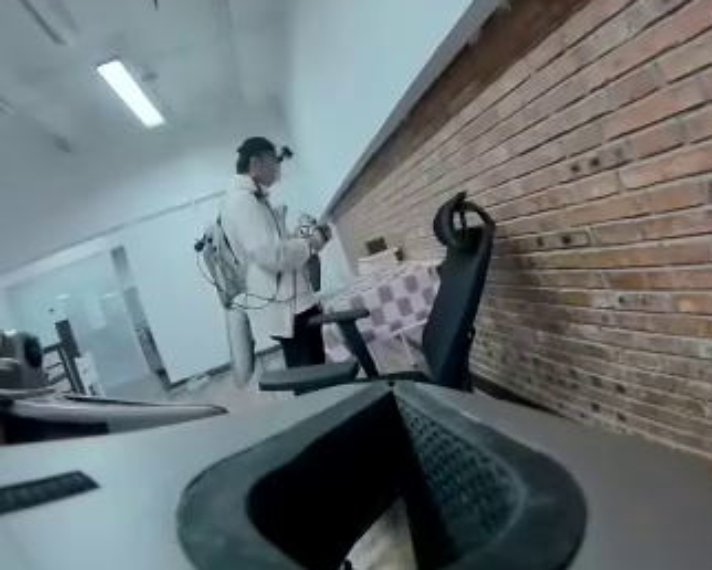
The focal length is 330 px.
Measured from the camera, point <202, 202> is 4.0m away.
Measured from the camera, point <551, 146> is 0.7m away.
Measured from the camera, point <111, 91> is 2.8m away.
Measured from the camera, point <319, 208> is 3.8m away.
Measured from the camera, point <82, 213> is 3.7m away.
Measured from the camera, point <611, 56> is 0.5m away.
Point <286, 328> lies at roughly 1.7m from the camera.
